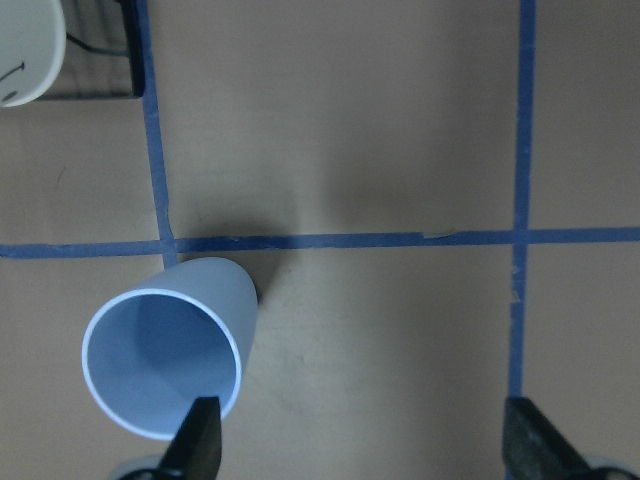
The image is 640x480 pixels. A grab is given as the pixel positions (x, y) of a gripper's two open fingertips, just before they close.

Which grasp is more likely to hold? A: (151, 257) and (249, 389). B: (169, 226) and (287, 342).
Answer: A

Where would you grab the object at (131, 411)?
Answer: [[113, 290], [242, 392]]

